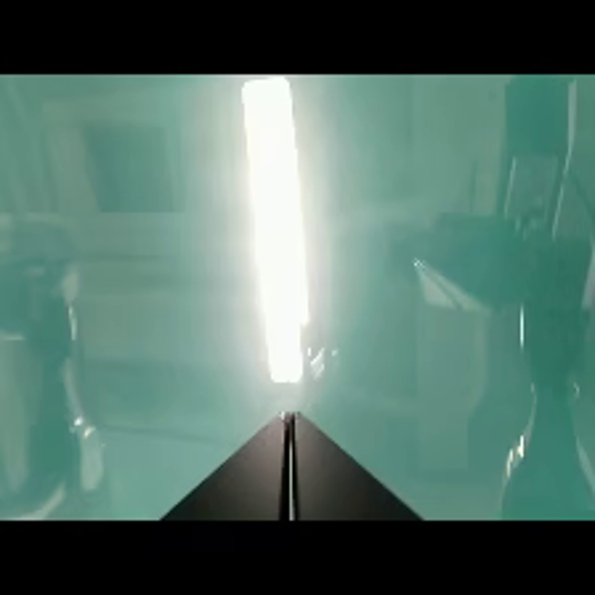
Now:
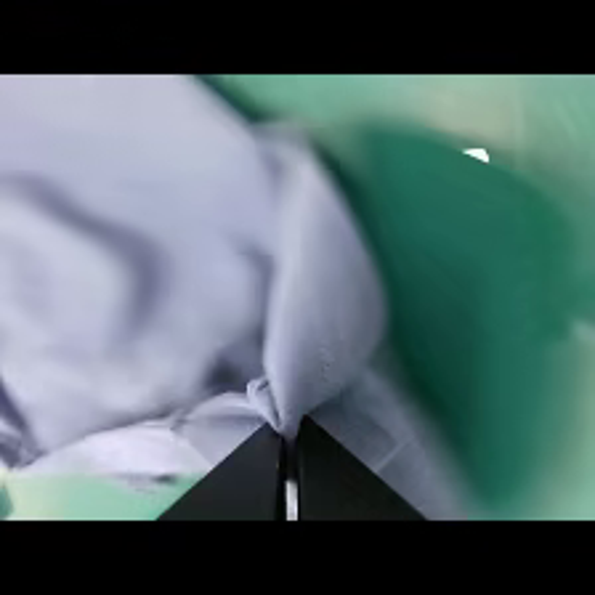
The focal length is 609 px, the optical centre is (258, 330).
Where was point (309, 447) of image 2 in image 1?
on the gripper
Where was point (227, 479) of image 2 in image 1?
on the gripper
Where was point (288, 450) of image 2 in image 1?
on the gripper
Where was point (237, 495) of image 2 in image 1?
on the gripper
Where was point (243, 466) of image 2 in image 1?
on the gripper
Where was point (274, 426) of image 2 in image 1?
on the gripper
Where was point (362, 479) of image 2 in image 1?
on the gripper
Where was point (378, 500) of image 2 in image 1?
on the gripper
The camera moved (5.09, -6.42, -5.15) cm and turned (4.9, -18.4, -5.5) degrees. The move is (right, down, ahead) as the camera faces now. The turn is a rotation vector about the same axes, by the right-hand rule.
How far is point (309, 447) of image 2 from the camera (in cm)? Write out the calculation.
Match in image 1: it moves with the camera, so can't triangulate
Estimated depth: about 13.8 cm
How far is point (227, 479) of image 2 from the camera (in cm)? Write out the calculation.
Match in image 1: it moves with the camera, so can't triangulate
Estimated depth: about 12.2 cm
